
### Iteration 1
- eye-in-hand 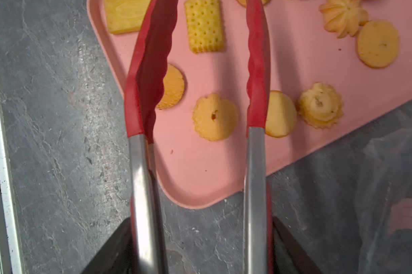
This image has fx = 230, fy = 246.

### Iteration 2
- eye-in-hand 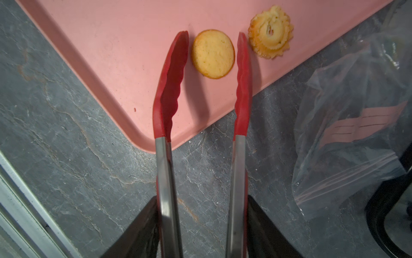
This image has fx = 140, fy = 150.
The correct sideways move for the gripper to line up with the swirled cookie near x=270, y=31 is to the right.
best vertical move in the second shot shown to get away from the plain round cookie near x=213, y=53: down
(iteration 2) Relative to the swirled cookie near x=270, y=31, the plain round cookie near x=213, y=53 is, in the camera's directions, 5.5 cm to the left, 2.0 cm down and 0.1 cm back.
